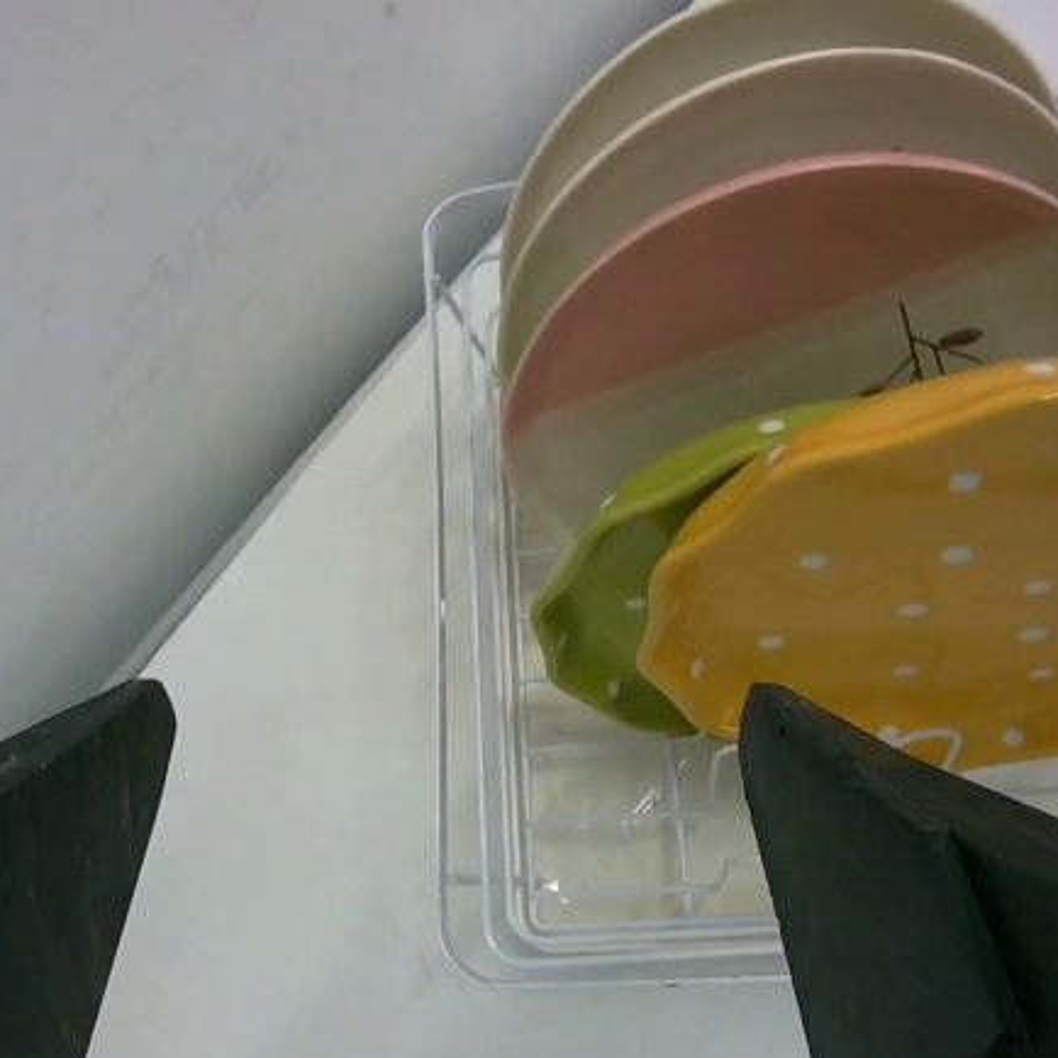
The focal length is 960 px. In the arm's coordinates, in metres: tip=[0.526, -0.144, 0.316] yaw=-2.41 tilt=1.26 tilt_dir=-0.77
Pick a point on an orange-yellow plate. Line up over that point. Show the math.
Orange-yellow plate: at (944, 566)
Spot straight below the gripper: (607, 869)
Gap right in the picture: about 0.108 m
Gap up in the picture: about 0.060 m
Picture right, in the arm's axes = (cos(yaw), sin(yaw)) = (cos(-2.41), sin(-2.41)) = (-0.744, -0.668)
Picture up, in the arm's axes = (-sin(yaw), cos(yaw)) = (0.668, -0.744)
Move = gap right * picture right + gap up * picture up = 0.108 * (-0.744, -0.668) + 0.060 * (0.668, -0.744) = (-0.040, -0.117) m
New position = tip + move = (0.526, -0.144) + (-0.040, -0.117) = (0.486, -0.261) m
Distance to move = sqrt((-0.040)^2 + (-0.117)^2) = 0.124 m
Lined up to begin with (within 0.02 m)? 0.124 >= 0.02, so no
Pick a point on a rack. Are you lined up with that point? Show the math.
Rack: at (596, 847)
Spot straight below the gripper: (607, 869)
Gap right in the picture: about -0.004 m
Gap up in the picture: about 0.009 m
Picture right, in the arm's axes = (cos(yaw), sin(yaw)) = (cos(-2.41), sin(-2.41)) = (-0.744, -0.668)
Picture up, in the arm's axes = (-sin(yaw), cos(yaw)) = (0.668, -0.744)
Move = gap right * picture right + gap up * picture up = -0.004 * (-0.744, -0.668) + 0.009 * (0.668, -0.744) = (0.009, -0.004) m
New position = tip + move = (0.526, -0.144) + (0.009, -0.004) = (0.535, -0.148) m
Distance to move = sqrt(0.009^2 + (-0.004)^2) = 0.010 m
Lined up (within 0.02 m)? 0.010 < 0.02, so yes
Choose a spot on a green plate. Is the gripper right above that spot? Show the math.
Green plate: at (591, 608)
Spot straight below the gripper: (607, 869)
Gap right in the picture: about 0.010 m
Gap up in the picture: about 0.072 m
Picture right, in the arm's axes = (cos(yaw), sin(yaw)) = (cos(-2.41), sin(-2.41)) = (-0.744, -0.668)
Picture up, in the arm's axes = (-sin(yaw), cos(yaw)) = (0.668, -0.744)
Move = gap right * picture right + gap up * picture up = 0.010 * (-0.744, -0.668) + 0.072 * (0.668, -0.744) = (0.041, -0.060) m
New position = tip + move = (0.526, -0.144) + (0.041, -0.060) = (0.567, -0.204) m
Distance to move = sqrt(0.041^2 + (-0.060)^2) = 0.073 m
Lined up (within 0.02 m)? 0.073 >= 0.02, so no
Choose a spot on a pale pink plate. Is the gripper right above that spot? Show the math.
Pale pink plate: at (839, 274)
Spot straight below the gripper: (607, 869)
Gap right in the picture: about 0.092 m
Gap up in the picture: about 0.152 m
Picture right, in the arm's axes = (cos(yaw), sin(yaw)) = (cos(-2.41), sin(-2.41)) = (-0.744, -0.668)
Picture up, in the arm's axes = (-sin(yaw), cos(yaw)) = (0.668, -0.744)
Move = gap right * picture right + gap up * picture up = 0.092 * (-0.744, -0.668) + 0.152 * (0.668, -0.744) = (0.033, -0.175) m
New position = tip + move = (0.526, -0.144) + (0.033, -0.175) = (0.559, -0.319) m
Distance to move = sqrt(0.033^2 + (-0.175)^2) = 0.178 m
Lined up (within 0.02 m)? 0.178 >= 0.02, so no
